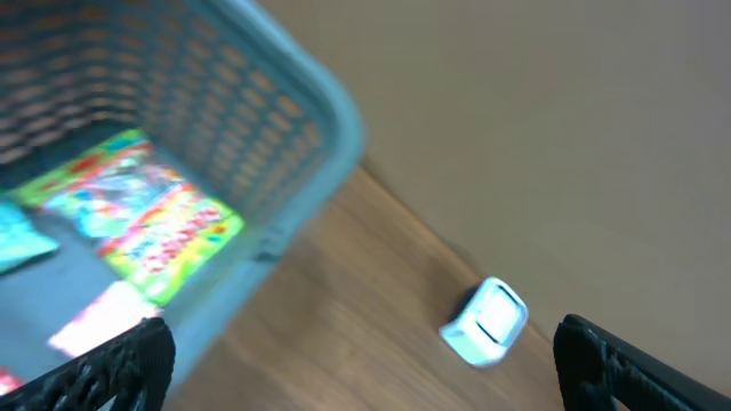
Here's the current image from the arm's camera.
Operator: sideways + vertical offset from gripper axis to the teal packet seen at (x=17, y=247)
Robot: 0.330 meters left, 0.116 meters down.
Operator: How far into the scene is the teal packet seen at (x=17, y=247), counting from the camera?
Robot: 0.347 meters.
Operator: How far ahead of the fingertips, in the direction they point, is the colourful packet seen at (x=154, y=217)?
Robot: 0.296 meters.
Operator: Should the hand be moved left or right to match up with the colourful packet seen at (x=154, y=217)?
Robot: Left.
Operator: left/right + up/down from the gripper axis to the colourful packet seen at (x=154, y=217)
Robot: 0.239 meters left, 0.122 meters down.
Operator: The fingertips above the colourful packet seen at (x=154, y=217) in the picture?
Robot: No.
